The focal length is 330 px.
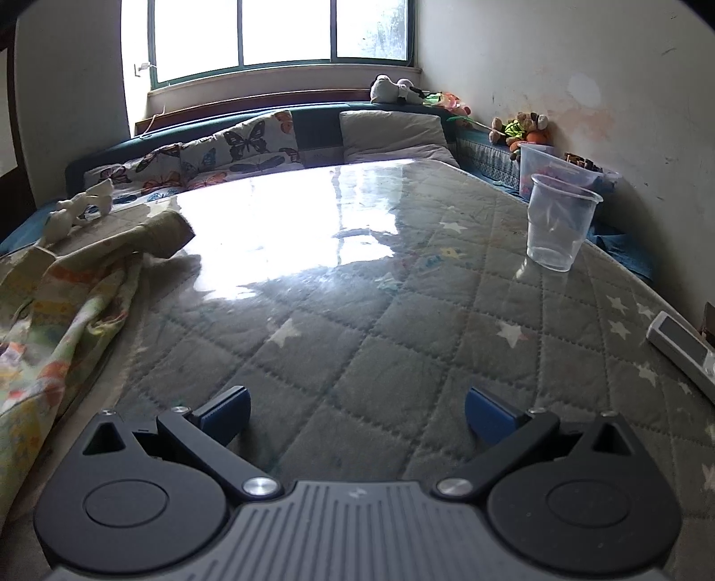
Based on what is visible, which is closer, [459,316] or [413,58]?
[459,316]

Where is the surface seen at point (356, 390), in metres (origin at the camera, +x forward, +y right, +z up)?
(0.169, 0.000, -0.041)

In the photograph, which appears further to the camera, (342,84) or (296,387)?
(342,84)

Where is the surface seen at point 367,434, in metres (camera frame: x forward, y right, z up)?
(0.148, 0.005, -0.058)

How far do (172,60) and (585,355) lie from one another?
2.798 meters

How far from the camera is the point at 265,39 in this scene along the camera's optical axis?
70.31 inches

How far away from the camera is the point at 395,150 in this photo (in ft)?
5.280

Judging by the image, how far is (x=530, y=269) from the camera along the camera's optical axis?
26.6 cm

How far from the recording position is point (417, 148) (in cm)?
160.1

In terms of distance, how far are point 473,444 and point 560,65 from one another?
1820mm

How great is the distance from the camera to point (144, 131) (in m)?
1.445

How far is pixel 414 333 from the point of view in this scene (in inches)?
7.99

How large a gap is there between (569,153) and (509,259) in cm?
133.8

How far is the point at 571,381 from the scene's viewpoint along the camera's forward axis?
16.7 cm

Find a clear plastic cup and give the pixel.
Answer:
(559,224)

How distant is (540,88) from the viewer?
48.90 inches

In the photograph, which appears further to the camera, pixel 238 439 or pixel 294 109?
pixel 294 109

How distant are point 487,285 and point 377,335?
0.344ft
